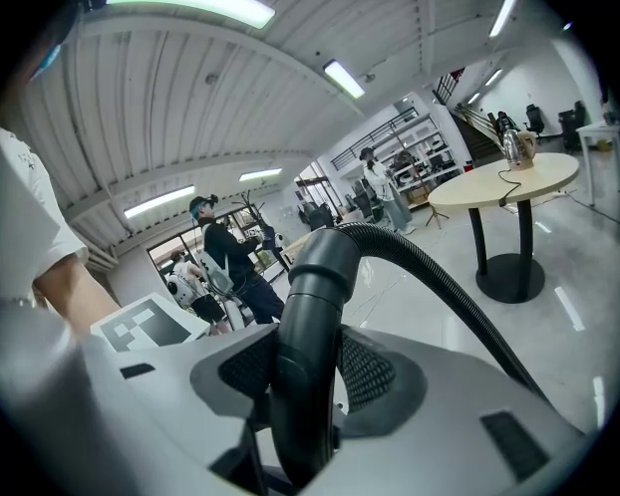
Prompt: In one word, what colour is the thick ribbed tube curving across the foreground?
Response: Black

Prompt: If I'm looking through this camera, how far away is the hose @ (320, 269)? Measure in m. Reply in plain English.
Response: In this image, the depth of the hose @ (320, 269) is roughly 0.10 m.

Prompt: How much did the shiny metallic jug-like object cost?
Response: I can't tell its price from the photo.

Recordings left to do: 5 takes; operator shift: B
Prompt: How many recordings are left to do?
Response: There are 5 takes left to do.

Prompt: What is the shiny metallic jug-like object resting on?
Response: On the round table

